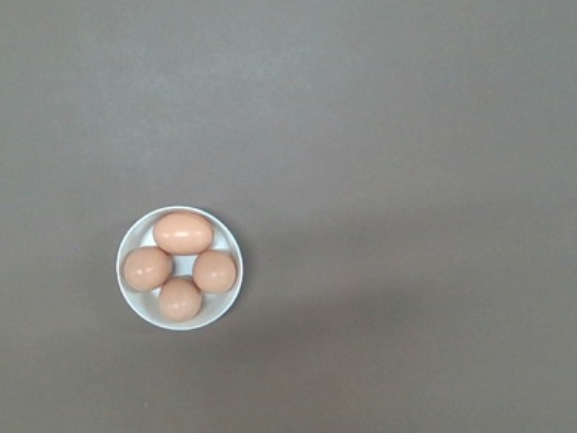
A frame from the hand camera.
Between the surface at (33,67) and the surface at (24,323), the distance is 10.2 inches.
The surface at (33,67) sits 21.7 inches from the camera.
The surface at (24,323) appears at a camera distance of 22.7 inches.
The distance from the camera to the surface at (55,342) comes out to 22.9 inches.
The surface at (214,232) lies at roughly 22.3 inches from the camera.
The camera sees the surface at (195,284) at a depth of 22.0 inches.
